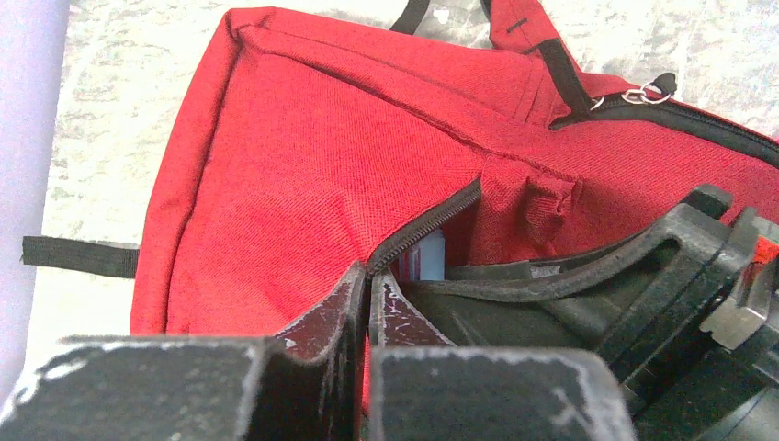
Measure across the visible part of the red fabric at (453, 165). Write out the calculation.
Actual size ≈ 31.7 cm
Opposite edges: (159, 175), (745, 156)
Apparent size = √((745 − 159)² + (175 − 156)²) = 586 px
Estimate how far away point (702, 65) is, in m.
0.285
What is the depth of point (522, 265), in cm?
16.1
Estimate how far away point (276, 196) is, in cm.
16.7
